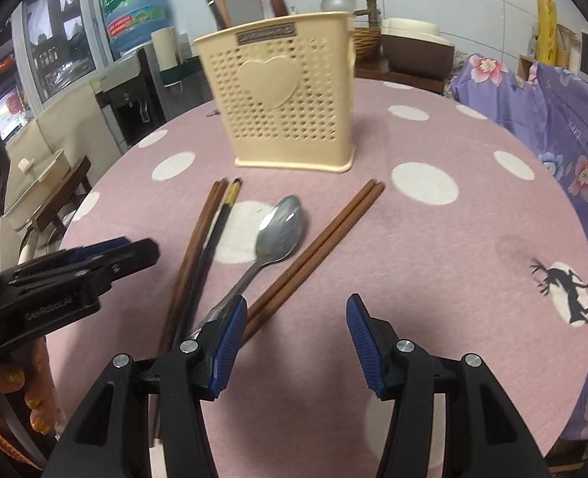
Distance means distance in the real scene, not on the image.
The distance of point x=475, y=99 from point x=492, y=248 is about 62.5 cm.
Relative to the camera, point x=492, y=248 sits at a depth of 15.1 cm.
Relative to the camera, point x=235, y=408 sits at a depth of 11.0 cm.
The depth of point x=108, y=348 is 13.7 cm.
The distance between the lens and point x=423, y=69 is 49.9 cm.
